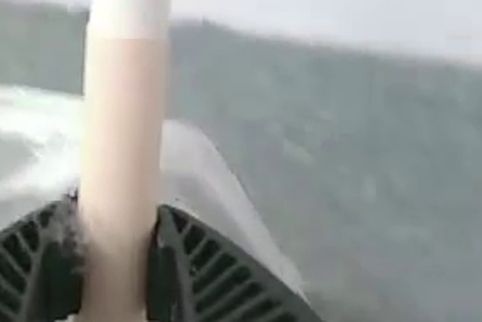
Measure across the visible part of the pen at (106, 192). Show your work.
Real span ≈ 1.3 cm
Endpoints: (78, 191), (159, 195)
Span in pixels = √((159 - 78)² + (195 - 191)²) = 81 px
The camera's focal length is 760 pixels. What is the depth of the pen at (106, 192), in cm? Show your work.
Distance = focal length · real span / span in pixels = 760 · 1.3 / 81 = 12.2 cm
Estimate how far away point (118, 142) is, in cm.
12.2
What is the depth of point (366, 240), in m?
0.47
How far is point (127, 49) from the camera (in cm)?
11.9
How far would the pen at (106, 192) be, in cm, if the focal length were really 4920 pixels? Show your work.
Distance = focal length · real span / span in pixels = 4920 · 1.3 / 81 = 79.0 cm
